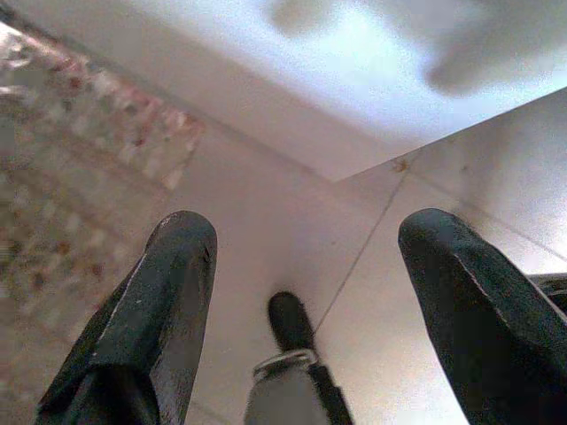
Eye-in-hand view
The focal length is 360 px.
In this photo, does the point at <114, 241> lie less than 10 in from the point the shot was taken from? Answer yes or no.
no
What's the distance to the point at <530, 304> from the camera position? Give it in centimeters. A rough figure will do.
roughly 6 cm
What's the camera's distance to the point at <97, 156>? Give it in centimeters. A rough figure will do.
roughly 64 cm
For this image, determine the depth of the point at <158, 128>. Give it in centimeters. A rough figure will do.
roughly 64 cm
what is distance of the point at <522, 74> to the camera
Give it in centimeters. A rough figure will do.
roughly 14 cm
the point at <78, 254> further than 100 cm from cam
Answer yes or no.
no
